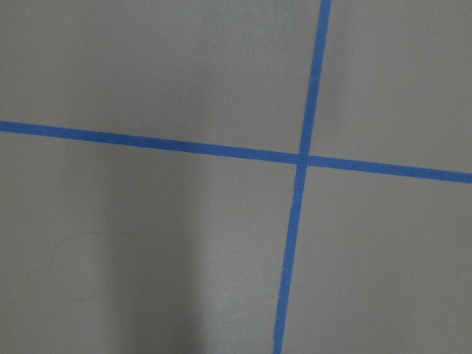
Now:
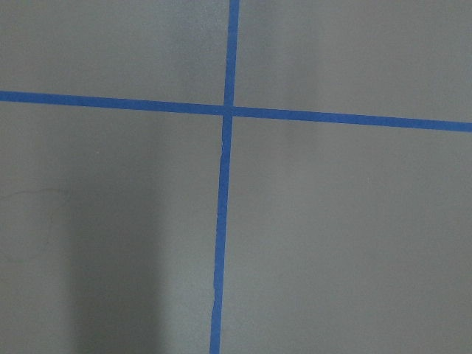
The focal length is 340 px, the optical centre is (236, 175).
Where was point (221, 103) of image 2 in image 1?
[296, 151]
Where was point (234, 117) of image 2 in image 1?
[308, 167]
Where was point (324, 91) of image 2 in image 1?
[407, 143]
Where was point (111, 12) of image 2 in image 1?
[187, 49]
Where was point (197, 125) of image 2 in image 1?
[269, 172]
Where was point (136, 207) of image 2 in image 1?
[200, 254]
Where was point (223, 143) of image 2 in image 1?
[294, 193]
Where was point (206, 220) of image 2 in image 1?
[271, 272]
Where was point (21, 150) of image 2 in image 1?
[88, 188]
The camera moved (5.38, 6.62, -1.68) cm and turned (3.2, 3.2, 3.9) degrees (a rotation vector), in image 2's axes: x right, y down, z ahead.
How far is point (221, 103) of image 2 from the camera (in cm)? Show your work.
In image 1: (296, 151)
Lens distortion: small
Without the rotation = (296, 151) rotated by (-3.2, -3.2, -3.9) degrees = (275, 167)
Shift in y = 167 - 103 = 64 px
Pixels from centre = 167 - 175 = -8 px
Depth = (focal length * move down - pixels from centre * move ahead) / shift = (340 * 6.62 - (-8) * (-1.68)) / 64 = (2250.8 - 13.44) / 64 = 2237.36 / 64 = 35.0 cm
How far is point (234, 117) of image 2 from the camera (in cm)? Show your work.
In image 1: (308, 167)
Lens distortion: small
Without the rotation = (308, 167) rotated by (-3.2, -3.2, -3.9) degrees = (288, 182)
Shift in y = 182 - 117 = 65 px
Pixels from centre = 182 - 175 = 7 px
Depth = (focal length * move down - pixels from centre * move ahead) / shift = (340 * 6.62 - 7 * (-1.68)) / 65 = (2250.8 - (-11.76)) / 65 = 2262.56 / 65 = 34.8 cm
